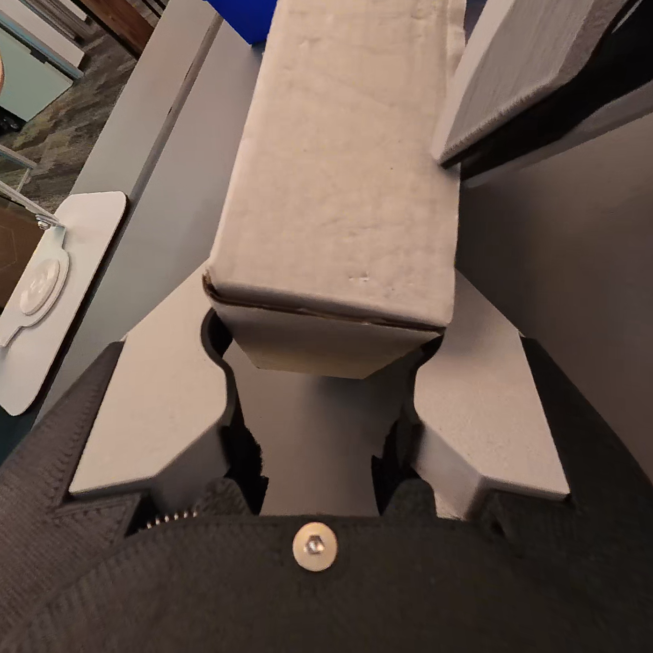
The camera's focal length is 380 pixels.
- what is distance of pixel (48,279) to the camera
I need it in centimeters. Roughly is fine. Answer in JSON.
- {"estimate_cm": 37}
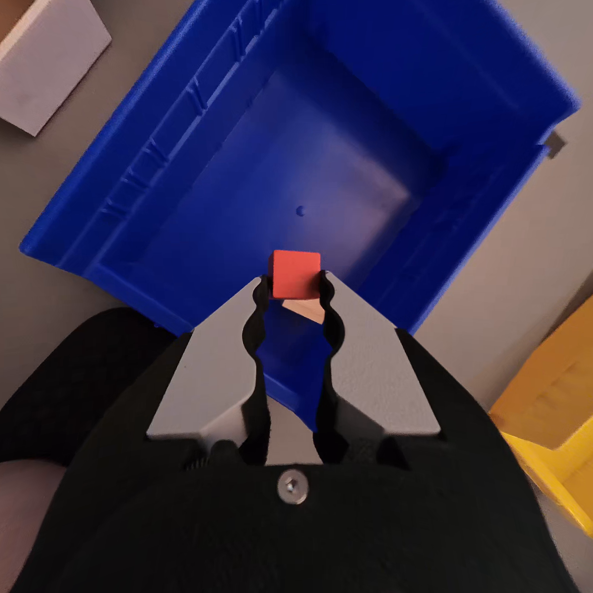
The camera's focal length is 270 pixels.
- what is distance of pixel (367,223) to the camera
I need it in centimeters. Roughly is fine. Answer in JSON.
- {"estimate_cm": 27}
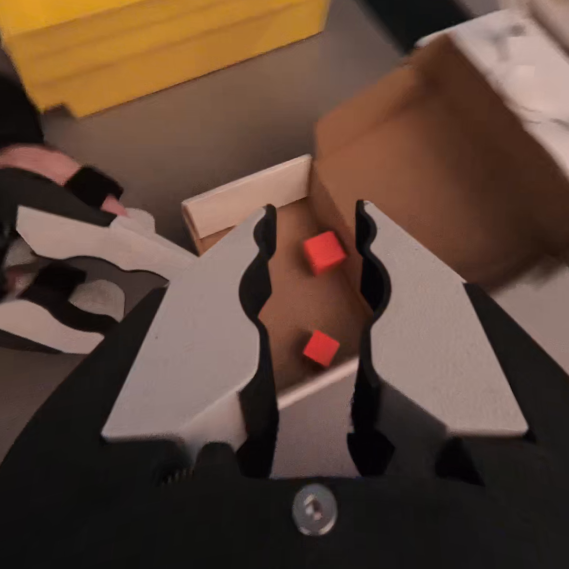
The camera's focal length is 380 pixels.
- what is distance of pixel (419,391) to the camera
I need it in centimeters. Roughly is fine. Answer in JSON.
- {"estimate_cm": 7}
